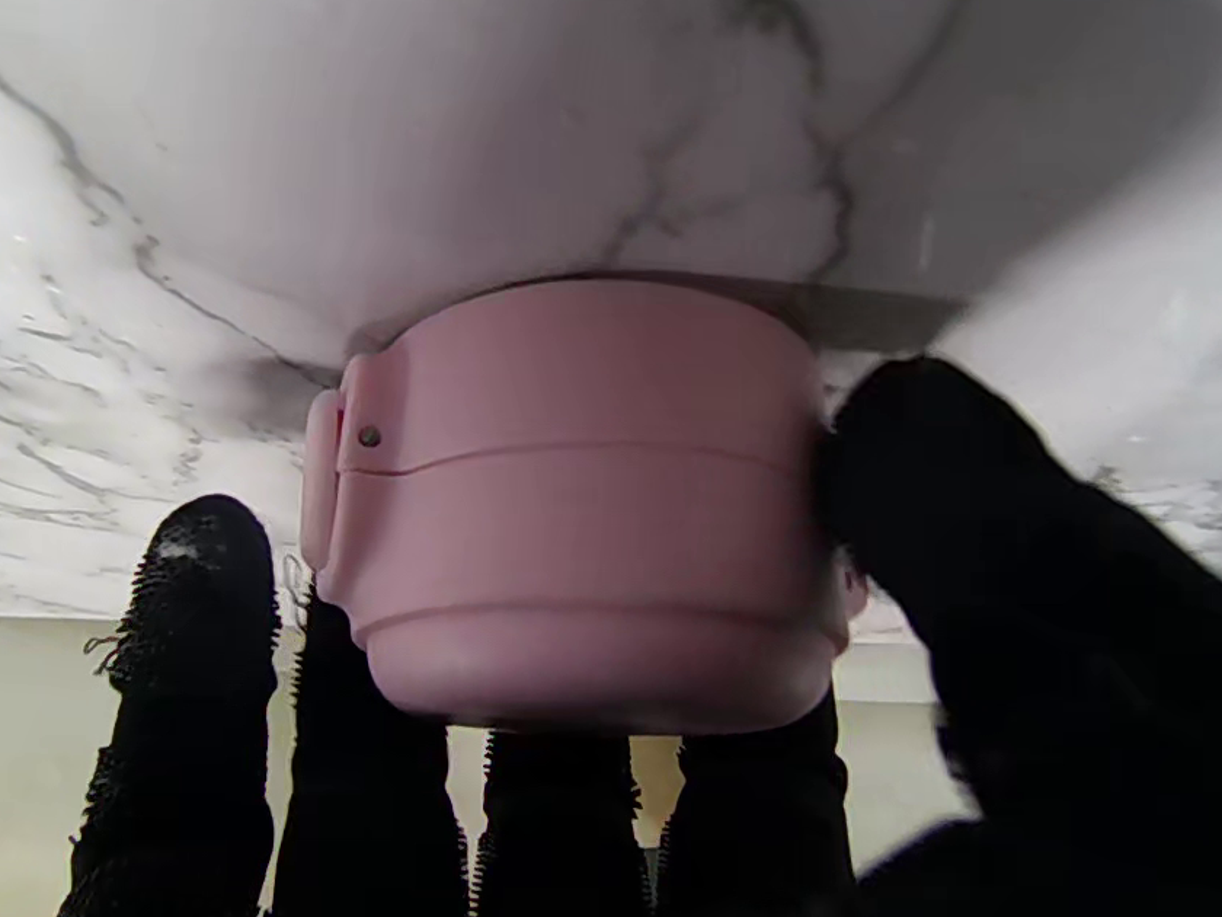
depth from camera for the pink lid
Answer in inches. 3.0 in
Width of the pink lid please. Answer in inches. 2.3 in
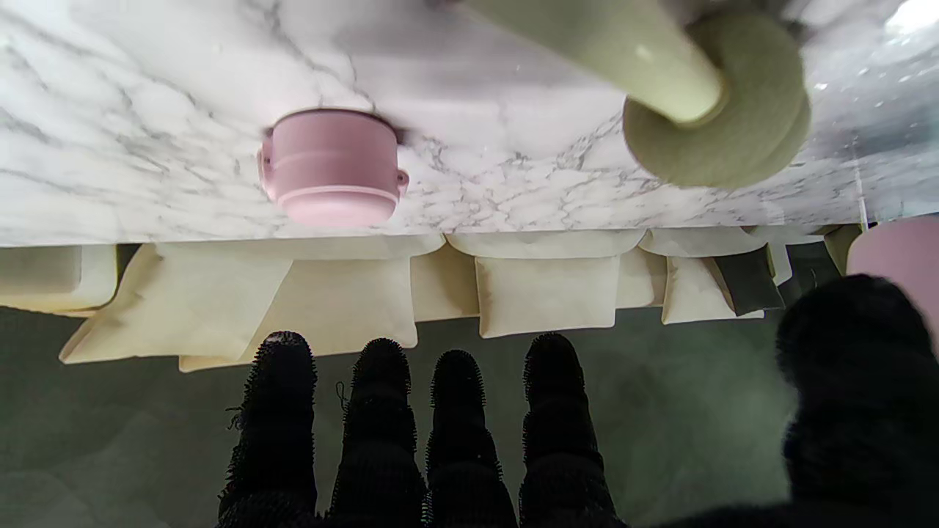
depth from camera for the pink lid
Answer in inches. 7.4 in
